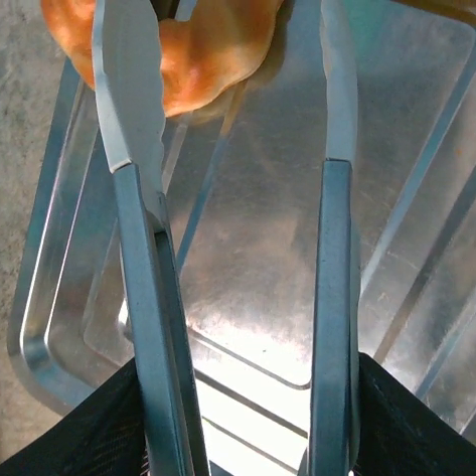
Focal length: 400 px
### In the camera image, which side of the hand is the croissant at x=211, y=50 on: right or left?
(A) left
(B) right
(A)

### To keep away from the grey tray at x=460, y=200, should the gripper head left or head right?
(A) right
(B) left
(B)

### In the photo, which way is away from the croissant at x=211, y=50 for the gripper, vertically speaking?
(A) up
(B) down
(B)

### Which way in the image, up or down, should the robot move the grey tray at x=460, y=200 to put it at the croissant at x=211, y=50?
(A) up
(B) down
(A)

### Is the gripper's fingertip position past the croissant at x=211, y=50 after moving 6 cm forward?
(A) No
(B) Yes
(A)

